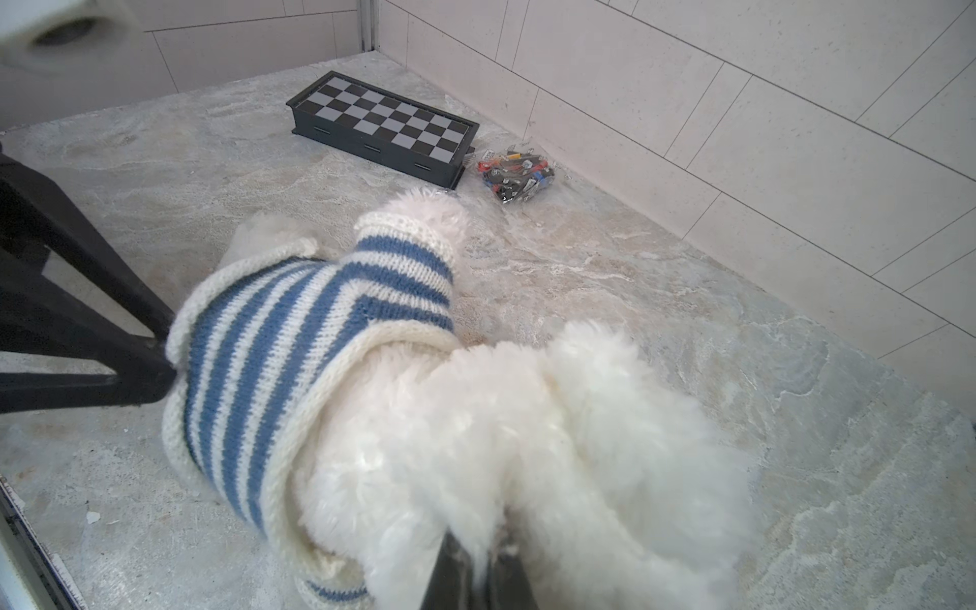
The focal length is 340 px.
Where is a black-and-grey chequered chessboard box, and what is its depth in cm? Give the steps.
Pixel: (391, 130)
Opposite edges: (295, 95), (464, 156)
Apparent span = sqrt((464 - 295)^2 + (156 - 95)^2) = 180 px
True span ≈ 25.0 cm
Distance = focal length * true span / apparent span = 340 * 25.0 / 180 = 47.2 cm
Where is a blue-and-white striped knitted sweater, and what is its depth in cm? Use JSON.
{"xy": [279, 323], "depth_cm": 11.9}
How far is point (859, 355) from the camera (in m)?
0.481
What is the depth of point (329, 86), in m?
0.516
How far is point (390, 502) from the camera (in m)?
0.096
